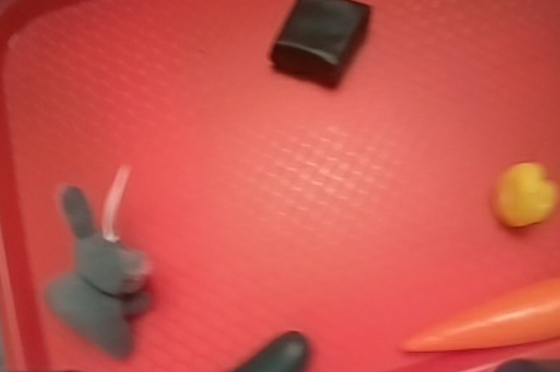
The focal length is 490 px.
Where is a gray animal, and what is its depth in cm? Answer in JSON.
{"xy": [94, 298], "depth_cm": 25.8}
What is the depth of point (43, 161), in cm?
29.2
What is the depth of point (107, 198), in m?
0.286
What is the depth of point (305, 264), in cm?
27.4
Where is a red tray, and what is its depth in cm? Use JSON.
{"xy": [290, 202], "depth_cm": 27.9}
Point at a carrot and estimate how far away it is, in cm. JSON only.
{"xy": [554, 308], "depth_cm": 24.4}
